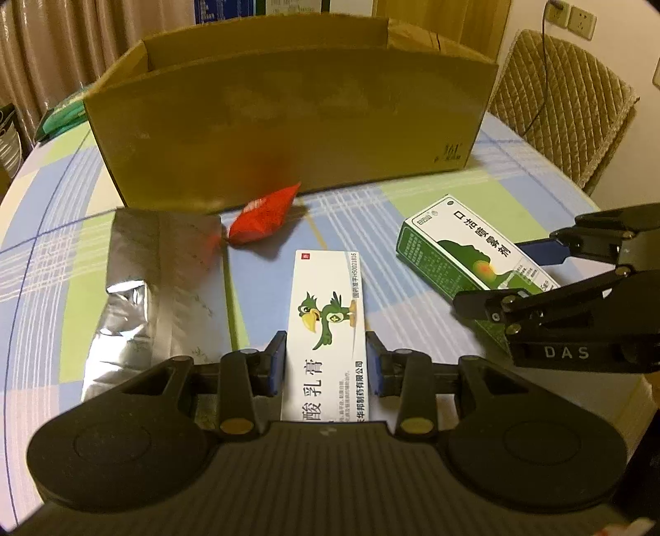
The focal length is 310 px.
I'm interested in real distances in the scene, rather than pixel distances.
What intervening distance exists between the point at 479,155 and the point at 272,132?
0.26m

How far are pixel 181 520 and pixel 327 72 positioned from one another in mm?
221

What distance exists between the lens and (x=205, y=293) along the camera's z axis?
0.16m

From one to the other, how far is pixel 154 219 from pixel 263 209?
0.08 m

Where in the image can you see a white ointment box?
[326,326]

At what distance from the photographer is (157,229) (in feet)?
0.52

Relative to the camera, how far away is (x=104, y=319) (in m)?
0.11

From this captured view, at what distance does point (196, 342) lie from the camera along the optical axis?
5.47 inches

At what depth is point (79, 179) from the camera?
26.1 centimetres

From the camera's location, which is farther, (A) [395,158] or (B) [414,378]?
(A) [395,158]

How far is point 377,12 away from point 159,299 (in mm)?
755

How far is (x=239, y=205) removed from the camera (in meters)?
0.24

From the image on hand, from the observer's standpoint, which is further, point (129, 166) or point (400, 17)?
point (400, 17)

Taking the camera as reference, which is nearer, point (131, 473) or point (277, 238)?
point (131, 473)

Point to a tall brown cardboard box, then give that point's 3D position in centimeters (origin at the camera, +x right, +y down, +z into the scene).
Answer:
(289, 124), at (-3.0, -10.2, 19.6)

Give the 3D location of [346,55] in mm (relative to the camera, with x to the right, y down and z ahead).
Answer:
(8, -140, 166)

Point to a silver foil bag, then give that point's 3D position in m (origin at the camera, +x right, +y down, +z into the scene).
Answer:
(161, 280), at (-0.085, 0.004, 0.137)

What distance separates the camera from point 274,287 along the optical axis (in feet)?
0.65

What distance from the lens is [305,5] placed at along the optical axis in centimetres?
34.5

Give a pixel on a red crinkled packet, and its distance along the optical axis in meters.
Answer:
(264, 219), 0.204 meters

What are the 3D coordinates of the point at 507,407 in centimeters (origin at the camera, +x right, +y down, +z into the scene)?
(4.2, 3.3, 6.2)
